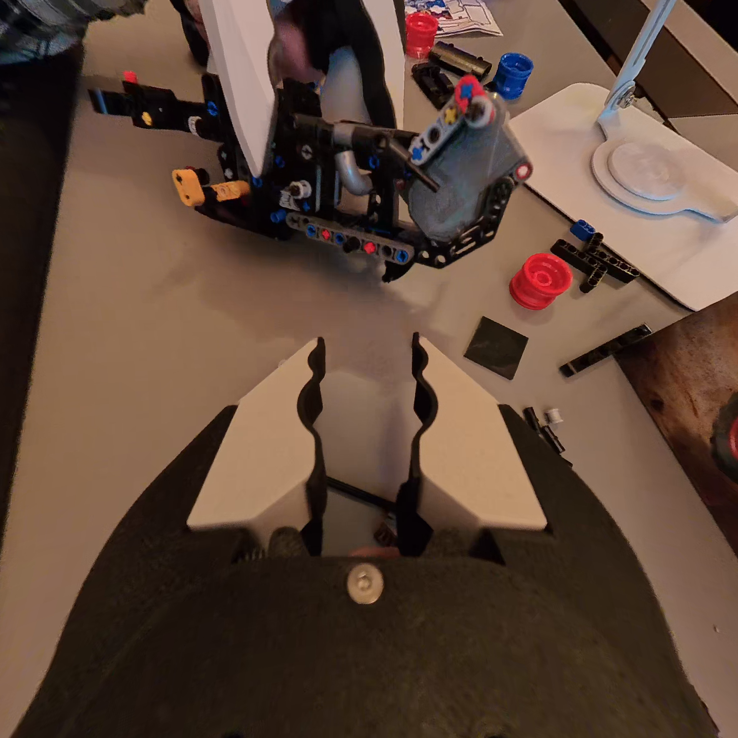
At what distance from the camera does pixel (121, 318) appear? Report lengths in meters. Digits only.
0.184
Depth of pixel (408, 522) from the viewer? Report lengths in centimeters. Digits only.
15.5
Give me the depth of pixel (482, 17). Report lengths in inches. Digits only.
13.3
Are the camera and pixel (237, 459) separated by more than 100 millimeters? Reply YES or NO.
NO
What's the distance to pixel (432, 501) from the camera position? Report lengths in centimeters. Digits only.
7.1
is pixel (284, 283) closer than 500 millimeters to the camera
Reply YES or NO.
YES
